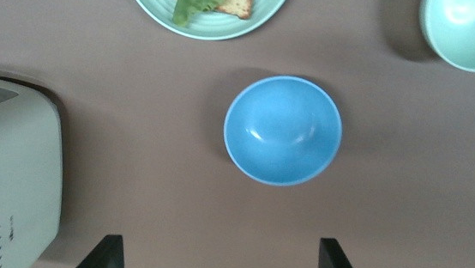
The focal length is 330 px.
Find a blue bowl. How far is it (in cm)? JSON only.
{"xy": [283, 121], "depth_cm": 43.4}
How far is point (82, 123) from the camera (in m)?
0.45
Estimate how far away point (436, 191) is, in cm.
46.6
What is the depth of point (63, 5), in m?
0.39
